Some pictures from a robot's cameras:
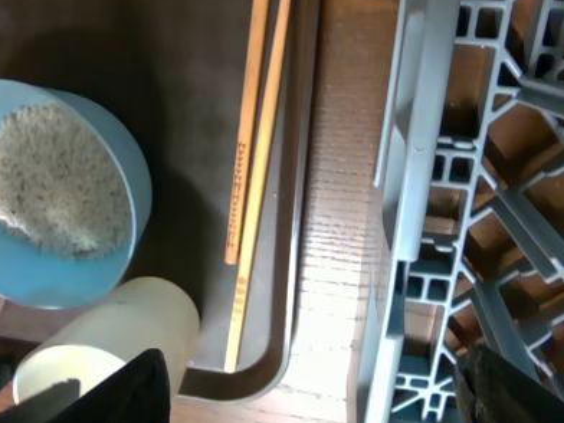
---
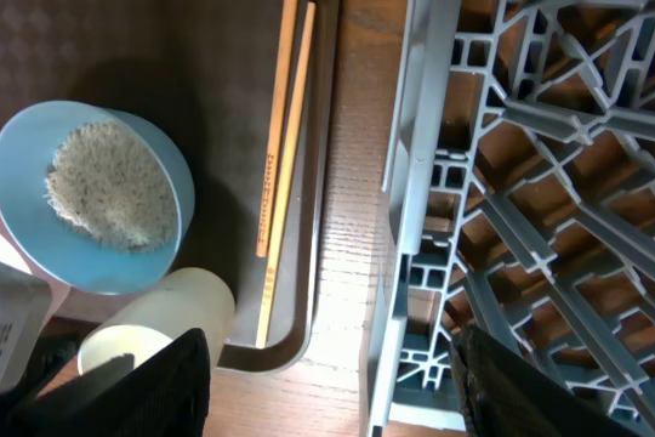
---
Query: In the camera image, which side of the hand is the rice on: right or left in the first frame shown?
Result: Left.
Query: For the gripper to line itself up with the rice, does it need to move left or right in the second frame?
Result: Left.
